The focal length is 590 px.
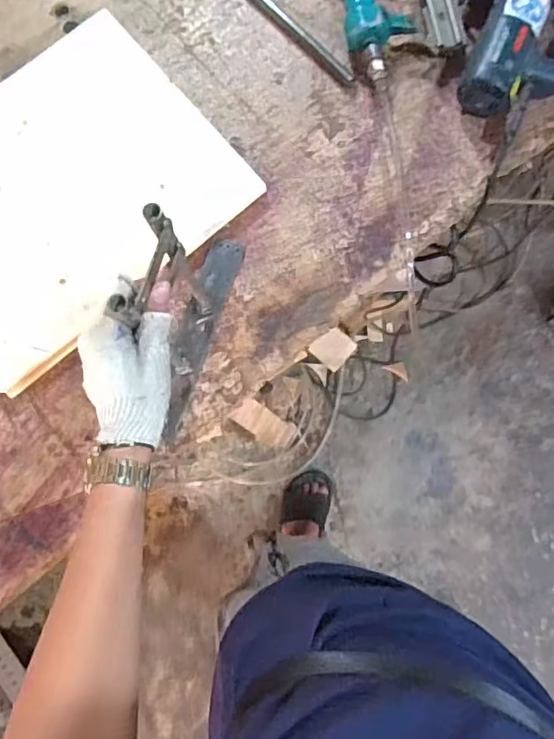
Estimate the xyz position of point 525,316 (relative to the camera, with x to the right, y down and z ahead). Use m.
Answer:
(0.571, -0.123, 1.375)

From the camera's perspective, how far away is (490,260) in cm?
132.6

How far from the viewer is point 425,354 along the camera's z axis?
1.39 metres

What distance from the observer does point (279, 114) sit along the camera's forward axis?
2.354 feet

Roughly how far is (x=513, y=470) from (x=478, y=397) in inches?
6.84

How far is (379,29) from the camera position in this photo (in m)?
0.69

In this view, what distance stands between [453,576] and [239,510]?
48.0 cm

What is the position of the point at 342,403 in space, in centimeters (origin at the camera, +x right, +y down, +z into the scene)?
(14.9, 7.8, 136.1)

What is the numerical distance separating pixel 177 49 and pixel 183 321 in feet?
1.18

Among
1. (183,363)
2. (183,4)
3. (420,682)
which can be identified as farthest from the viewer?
(183,4)

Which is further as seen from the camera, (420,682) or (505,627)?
(505,627)

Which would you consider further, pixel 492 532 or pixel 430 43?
pixel 492 532

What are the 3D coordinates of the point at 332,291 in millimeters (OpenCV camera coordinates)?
(64, -90, 679)

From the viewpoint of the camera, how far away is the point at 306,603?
484 millimetres

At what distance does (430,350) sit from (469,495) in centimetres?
33.1

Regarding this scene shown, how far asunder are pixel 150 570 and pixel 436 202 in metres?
1.03

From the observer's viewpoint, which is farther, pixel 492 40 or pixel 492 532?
pixel 492 532

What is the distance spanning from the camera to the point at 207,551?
4.418ft

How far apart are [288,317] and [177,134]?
26.0 centimetres

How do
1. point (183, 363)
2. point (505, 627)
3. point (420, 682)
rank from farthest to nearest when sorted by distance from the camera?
1. point (505, 627)
2. point (183, 363)
3. point (420, 682)

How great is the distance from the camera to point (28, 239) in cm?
68.1

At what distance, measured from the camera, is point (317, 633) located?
447 mm

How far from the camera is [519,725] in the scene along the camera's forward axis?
38.7 centimetres
